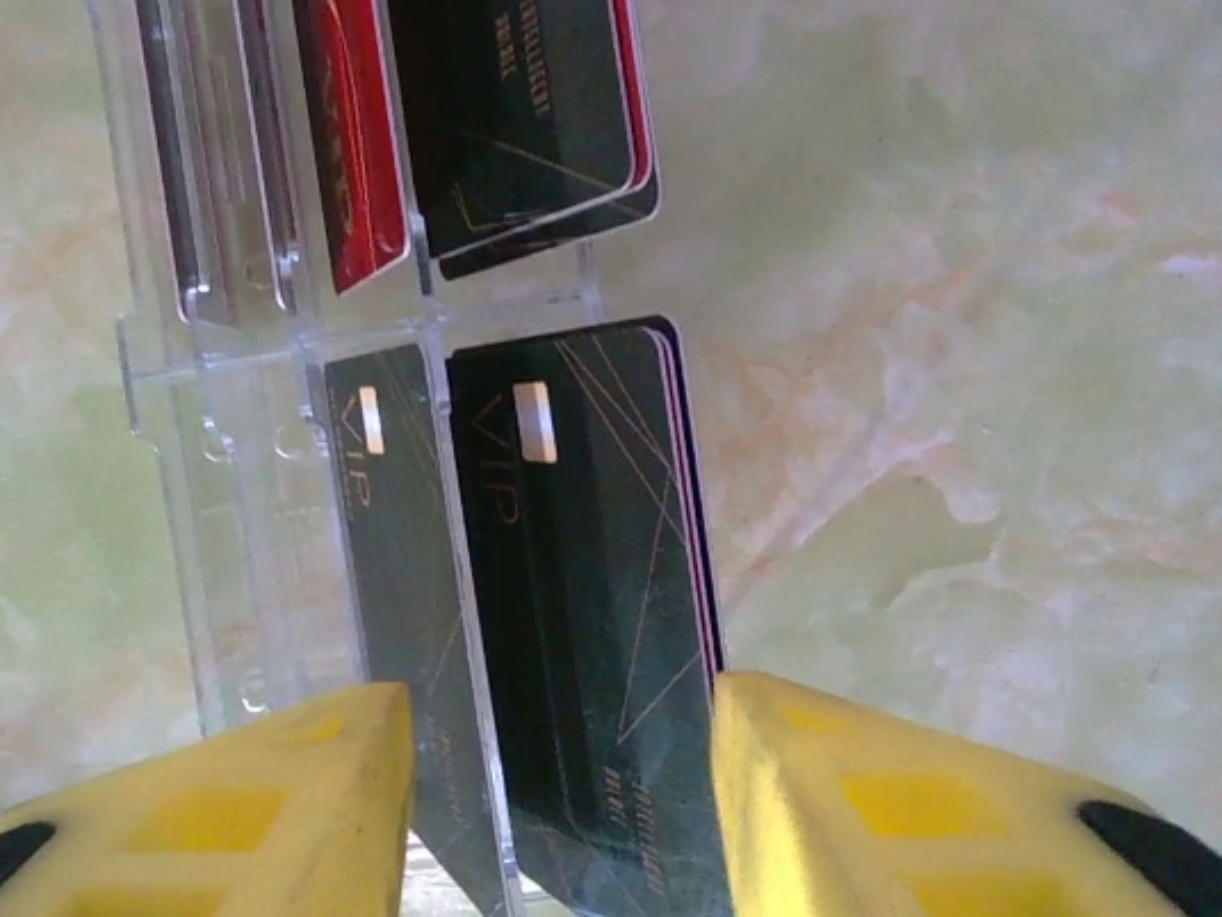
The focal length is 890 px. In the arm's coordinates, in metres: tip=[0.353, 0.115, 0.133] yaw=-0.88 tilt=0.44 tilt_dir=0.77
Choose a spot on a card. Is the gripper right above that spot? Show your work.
Card: at (381, 418)
Where the gripper would land: (570, 640)
Offset right in the image ≈ -0.029 m
Offset up in the image ≈ 0.031 m
Image right, in the arm's axes = (cos(yaw), sin(yaw)) = (cos(-0.88), sin(-0.88)) = (0.637, -0.771)
Image up, in the arm's axes = (-sin(yaw), cos(yaw)) = (0.771, 0.637)
Move = offset right × image right + offset up × image up = -0.029 × (0.637, -0.771) + 0.031 × (0.771, 0.637) = (0.005, 0.042) m
New position = tip + move = (0.353, 0.115) + (0.005, 0.042) = (0.358, 0.157) m
Length of the move = √(0.005² + 0.042²) = 0.042 m
Lined up (within 0.02 m)? 0.042 ≥ 0.02, so no
